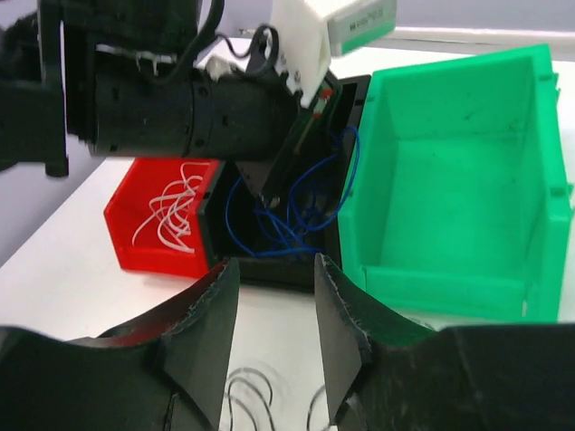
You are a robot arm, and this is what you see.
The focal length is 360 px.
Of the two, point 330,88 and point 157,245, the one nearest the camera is point 330,88.
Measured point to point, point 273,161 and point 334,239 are seven centimetres apart.
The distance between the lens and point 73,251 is forty-six centimetres.
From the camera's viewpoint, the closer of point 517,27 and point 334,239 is point 334,239.
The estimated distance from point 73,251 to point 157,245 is nineteen centimetres.
